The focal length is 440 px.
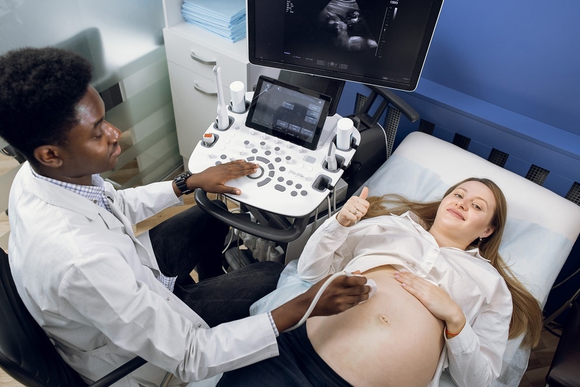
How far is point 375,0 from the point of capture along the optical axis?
1308 millimetres

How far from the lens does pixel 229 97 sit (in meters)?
1.98

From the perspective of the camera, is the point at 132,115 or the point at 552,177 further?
the point at 132,115

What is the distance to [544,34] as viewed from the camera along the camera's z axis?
149 cm

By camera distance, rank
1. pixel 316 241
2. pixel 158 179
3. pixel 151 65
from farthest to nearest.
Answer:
pixel 158 179
pixel 151 65
pixel 316 241

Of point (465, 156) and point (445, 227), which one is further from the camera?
point (465, 156)

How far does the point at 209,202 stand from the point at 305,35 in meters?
0.63

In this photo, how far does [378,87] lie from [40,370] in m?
1.32

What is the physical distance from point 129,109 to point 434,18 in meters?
1.47

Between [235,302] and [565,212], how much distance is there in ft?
3.73

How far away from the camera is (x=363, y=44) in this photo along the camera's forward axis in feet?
4.62

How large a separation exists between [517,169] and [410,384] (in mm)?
963

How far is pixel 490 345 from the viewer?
1.23m

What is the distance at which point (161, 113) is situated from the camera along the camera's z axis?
7.71ft

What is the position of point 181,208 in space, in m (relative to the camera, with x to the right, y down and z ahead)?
(-0.57, 0.08, 2.30)

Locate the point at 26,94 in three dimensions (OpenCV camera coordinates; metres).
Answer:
(-0.49, -0.18, 0.81)

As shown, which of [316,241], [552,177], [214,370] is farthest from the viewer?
[552,177]

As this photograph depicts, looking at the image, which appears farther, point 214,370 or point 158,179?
point 158,179

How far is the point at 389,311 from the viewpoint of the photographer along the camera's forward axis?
120 cm

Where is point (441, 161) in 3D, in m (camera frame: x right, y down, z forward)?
(0.57, -0.12, 1.67)

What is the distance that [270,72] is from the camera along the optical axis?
206cm

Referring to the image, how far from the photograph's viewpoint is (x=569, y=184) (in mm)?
1577

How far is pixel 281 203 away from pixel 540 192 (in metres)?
0.92
